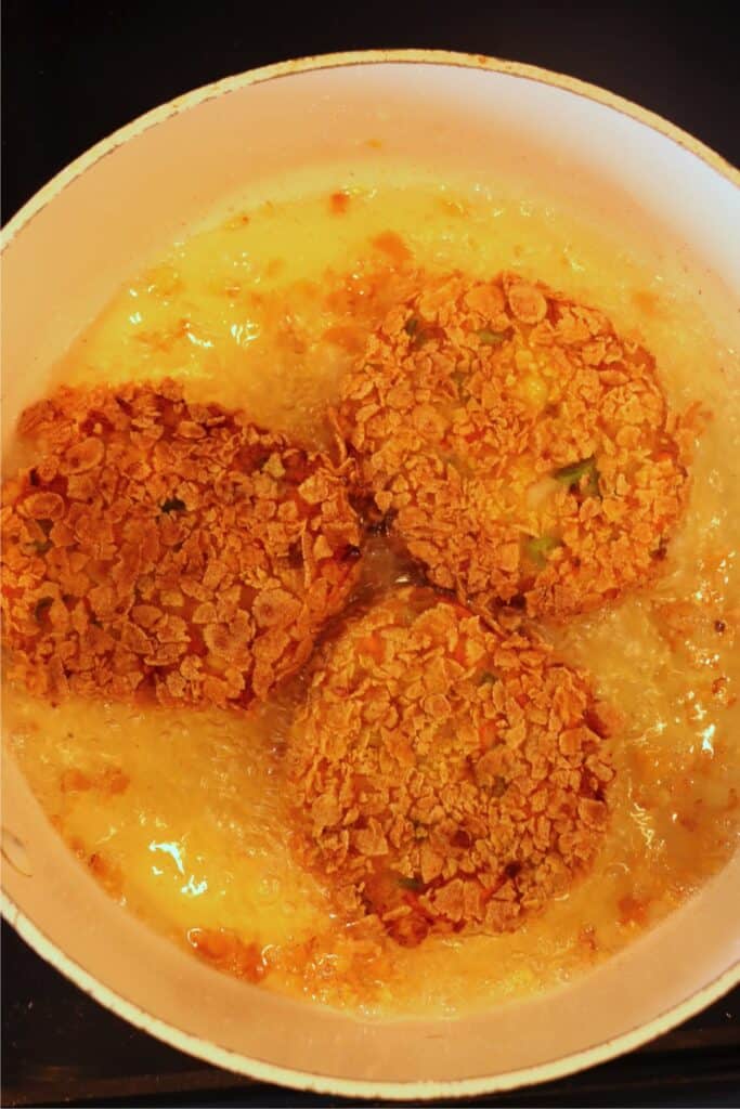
**Find the distance between the mashed potato patty near (516, 444) and the camera. A rough figure will do.**
36 centimeters

**Find the distance between the spot at (588, 213) and the camera. A rough figure will do.**
39 centimeters

**Find the distance between the round patty near (448, 770) and the camera. A rough figure will do.**
35 centimeters

**Find the distance between the spot at (26, 500) and the camera. A rough figure will do.**
36 centimeters

